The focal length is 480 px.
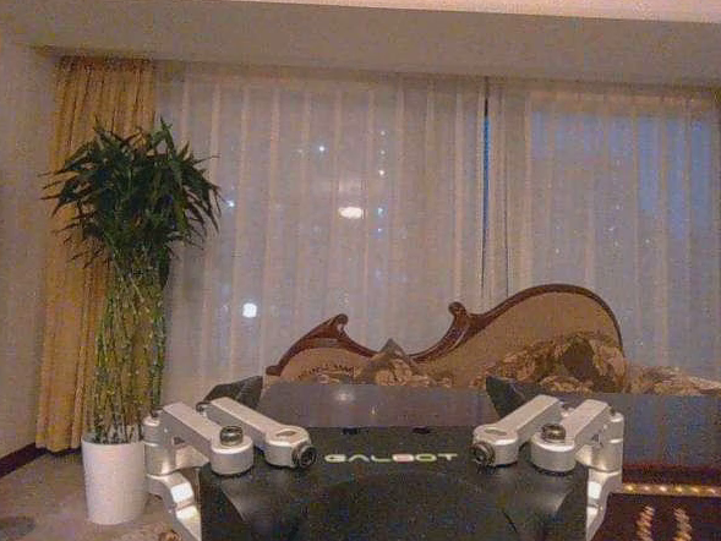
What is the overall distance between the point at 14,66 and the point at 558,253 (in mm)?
3240

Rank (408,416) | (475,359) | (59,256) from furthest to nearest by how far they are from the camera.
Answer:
1. (59,256)
2. (475,359)
3. (408,416)

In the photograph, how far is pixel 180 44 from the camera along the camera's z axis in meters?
2.600

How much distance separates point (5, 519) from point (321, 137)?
8.151ft

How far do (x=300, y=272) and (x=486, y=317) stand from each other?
1165 millimetres

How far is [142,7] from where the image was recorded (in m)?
2.208

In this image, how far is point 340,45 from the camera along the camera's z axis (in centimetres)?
256.3

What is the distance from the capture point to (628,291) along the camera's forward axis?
303.7cm

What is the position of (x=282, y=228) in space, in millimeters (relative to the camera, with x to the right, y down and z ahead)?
(-481, -260, 2963)

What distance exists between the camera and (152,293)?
2209 mm

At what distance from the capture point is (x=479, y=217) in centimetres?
301.3

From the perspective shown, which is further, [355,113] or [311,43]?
[355,113]

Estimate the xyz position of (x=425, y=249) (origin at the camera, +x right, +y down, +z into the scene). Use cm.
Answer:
(39.9, -13.2, 298.8)

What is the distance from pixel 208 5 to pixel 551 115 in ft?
6.999

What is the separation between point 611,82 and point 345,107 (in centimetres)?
172.8

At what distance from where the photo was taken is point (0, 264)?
2413 mm

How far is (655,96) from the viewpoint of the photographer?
3140 mm

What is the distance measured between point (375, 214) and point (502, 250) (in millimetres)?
831

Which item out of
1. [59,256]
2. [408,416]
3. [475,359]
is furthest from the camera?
[59,256]

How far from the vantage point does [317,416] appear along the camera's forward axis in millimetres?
827

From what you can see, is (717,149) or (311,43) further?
(717,149)

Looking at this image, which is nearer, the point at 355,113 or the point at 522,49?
the point at 522,49

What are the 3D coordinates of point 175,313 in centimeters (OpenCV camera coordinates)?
(-110.9, 26.1, 287.2)
